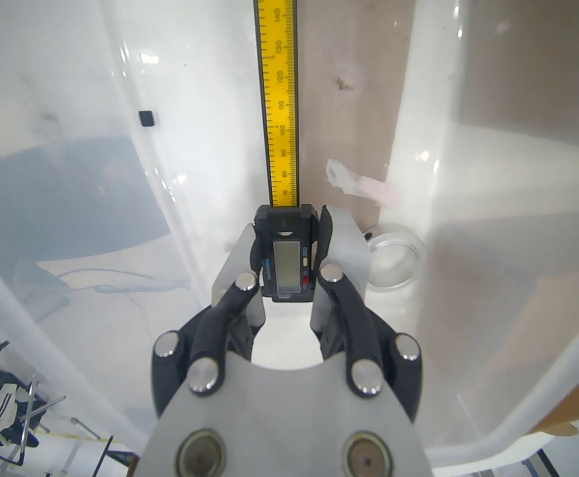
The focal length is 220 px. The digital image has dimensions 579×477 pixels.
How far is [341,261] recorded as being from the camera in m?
0.096

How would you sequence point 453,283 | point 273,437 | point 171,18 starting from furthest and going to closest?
point 453,283
point 171,18
point 273,437

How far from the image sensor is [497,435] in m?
0.096

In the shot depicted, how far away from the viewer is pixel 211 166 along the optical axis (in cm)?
13.0

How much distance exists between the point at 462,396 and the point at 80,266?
29.3 centimetres

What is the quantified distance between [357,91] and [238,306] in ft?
0.387

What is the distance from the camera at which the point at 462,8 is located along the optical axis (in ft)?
0.296

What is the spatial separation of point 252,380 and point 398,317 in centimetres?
17.3

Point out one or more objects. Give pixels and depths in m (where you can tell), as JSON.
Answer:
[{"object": "clear bin", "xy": [149, 149]}, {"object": "digital caliper", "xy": [282, 114], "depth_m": 0.095}]

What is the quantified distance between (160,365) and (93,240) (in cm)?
14.8

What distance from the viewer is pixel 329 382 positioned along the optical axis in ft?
0.185

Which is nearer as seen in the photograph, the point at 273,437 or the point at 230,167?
the point at 273,437

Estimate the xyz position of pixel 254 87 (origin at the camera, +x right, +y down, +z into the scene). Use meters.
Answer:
(-0.018, -0.074, 0.111)

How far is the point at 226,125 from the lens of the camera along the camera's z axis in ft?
0.392

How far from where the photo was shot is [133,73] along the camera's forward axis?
108 millimetres

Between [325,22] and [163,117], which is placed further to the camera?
[163,117]

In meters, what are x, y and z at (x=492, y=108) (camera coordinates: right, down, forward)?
(0.111, -0.066, 0.109)

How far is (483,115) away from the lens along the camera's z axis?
0.362ft
